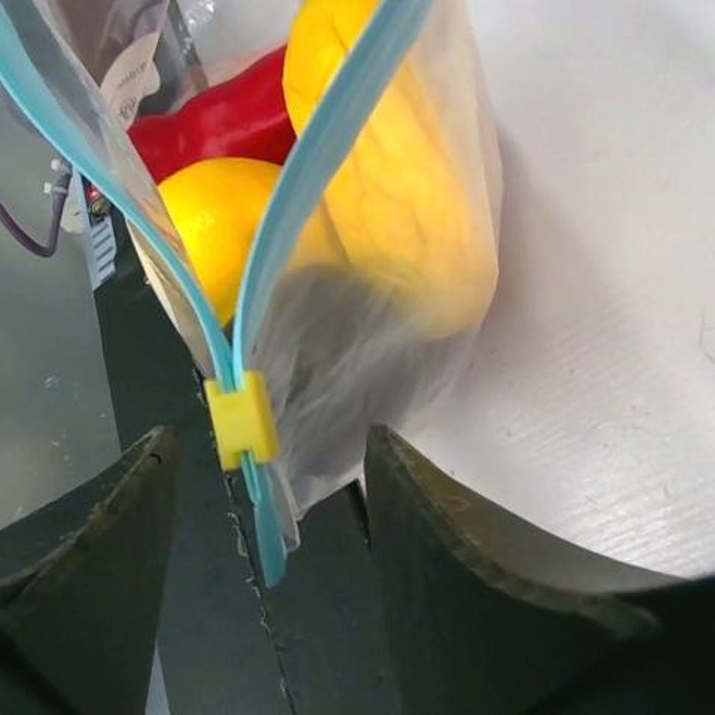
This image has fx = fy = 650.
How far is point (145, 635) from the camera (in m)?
0.108
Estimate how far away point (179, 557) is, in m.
0.340
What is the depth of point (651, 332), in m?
0.256
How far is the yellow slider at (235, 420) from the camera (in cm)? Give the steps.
True span: about 1.1 cm
Endpoints: (213, 426), (270, 413)
Span in the image = sqrt((270 - 213)^2 + (426 - 413)^2) = 58 px
Distance = focal length * true span / span in the image = 650 * 1.1 / 58 = 12.3 cm
